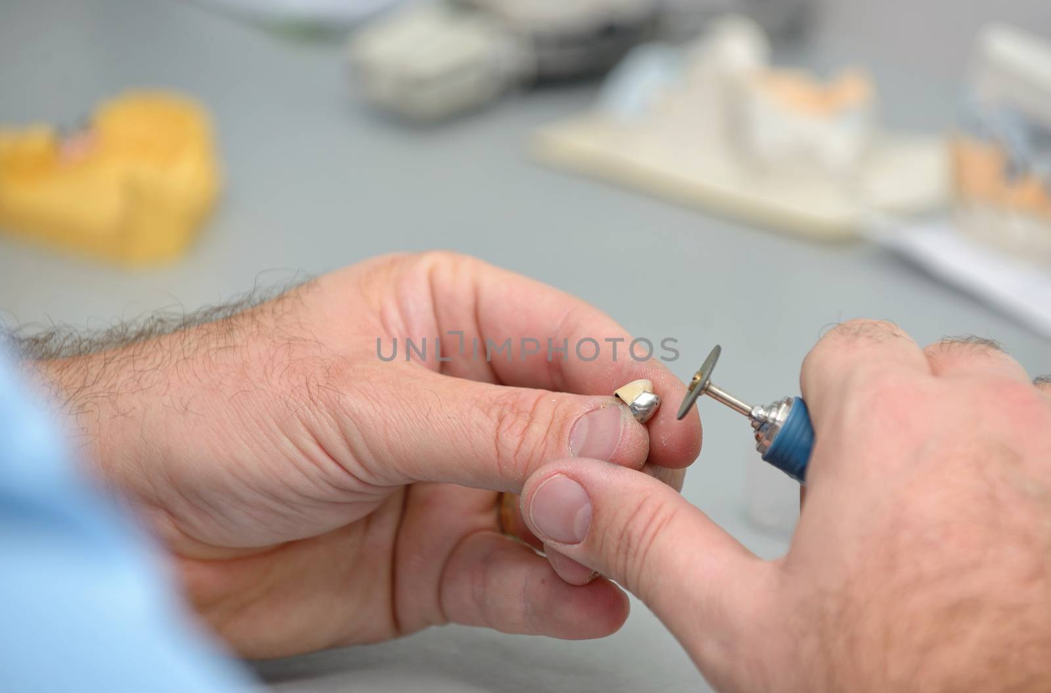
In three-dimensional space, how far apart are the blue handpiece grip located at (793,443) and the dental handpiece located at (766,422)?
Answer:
0.8 cm
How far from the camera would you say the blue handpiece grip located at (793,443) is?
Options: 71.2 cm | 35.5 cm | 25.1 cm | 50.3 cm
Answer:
35.5 cm
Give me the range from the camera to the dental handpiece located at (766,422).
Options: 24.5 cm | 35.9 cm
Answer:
35.9 cm
